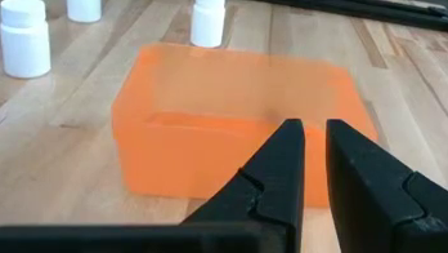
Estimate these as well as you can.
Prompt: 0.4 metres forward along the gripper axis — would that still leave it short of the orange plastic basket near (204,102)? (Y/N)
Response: N

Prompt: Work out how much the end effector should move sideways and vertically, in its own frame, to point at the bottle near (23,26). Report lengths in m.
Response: The in-plane displacement from the gripper axis to the bottle near (23,26) amounts to 0.248 metres to the left and 0.040 metres down.

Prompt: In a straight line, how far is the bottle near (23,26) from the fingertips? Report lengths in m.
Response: The fingertips are 0.372 metres from the bottle near (23,26).

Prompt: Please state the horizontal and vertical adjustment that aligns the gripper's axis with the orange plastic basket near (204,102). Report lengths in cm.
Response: To center the orange plastic basket near (204,102) on the tool axis, the gripper moves 8.5 centimetres to the left and 11.1 centimetres down.

